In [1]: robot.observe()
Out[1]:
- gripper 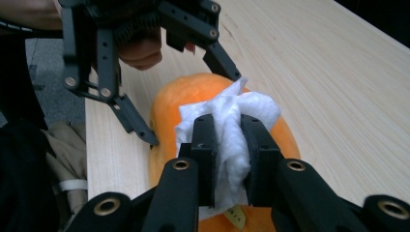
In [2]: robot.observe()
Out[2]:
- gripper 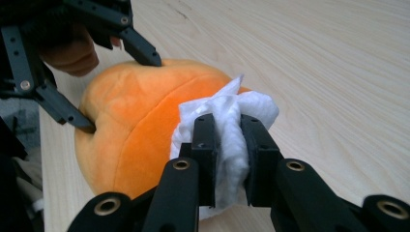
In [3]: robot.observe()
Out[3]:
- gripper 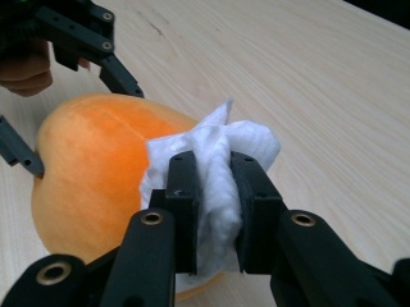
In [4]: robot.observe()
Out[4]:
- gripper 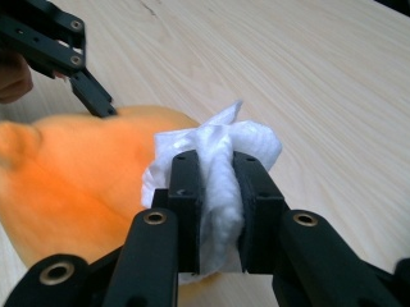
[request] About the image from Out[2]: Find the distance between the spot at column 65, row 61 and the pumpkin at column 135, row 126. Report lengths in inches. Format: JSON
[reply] {"answer_in": 5}
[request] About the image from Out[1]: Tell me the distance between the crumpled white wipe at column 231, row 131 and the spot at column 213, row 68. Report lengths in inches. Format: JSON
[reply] {"answer_in": 4}
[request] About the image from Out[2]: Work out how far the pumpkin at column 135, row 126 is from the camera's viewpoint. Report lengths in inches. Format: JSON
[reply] {"answer_in": 5}
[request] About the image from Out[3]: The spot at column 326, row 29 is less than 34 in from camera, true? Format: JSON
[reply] {"answer": true}
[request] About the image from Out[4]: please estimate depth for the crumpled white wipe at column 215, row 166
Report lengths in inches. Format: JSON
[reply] {"answer_in": 4}
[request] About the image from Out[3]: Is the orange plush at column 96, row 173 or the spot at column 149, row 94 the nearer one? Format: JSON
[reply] {"answer": "orange plush at column 96, row 173"}
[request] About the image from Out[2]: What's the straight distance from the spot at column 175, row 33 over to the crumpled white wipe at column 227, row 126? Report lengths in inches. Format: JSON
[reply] {"answer_in": 12}
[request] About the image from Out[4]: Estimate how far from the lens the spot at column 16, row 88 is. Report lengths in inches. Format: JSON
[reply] {"answer_in": 8}
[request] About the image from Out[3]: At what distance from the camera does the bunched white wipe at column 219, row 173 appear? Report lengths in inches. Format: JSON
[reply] {"answer_in": 4}
